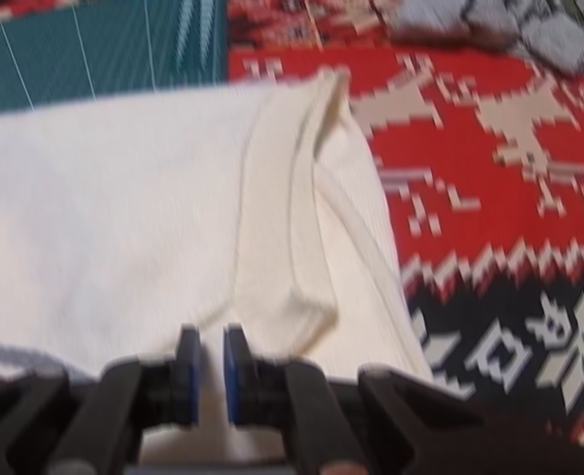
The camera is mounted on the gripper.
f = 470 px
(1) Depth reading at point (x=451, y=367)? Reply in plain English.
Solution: I'd estimate 17.8 centimetres.
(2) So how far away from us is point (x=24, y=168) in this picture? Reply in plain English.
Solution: Estimated at 22.3 centimetres.
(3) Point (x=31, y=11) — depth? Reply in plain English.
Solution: 42.2 centimetres, roughly.
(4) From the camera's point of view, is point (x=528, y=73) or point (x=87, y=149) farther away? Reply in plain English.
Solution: point (x=528, y=73)
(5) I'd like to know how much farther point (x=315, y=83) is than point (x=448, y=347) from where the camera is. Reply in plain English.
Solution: Point (x=315, y=83) sits 7.0 centimetres further back.
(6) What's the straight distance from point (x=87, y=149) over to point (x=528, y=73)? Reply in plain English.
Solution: Estimated: 32.2 centimetres.
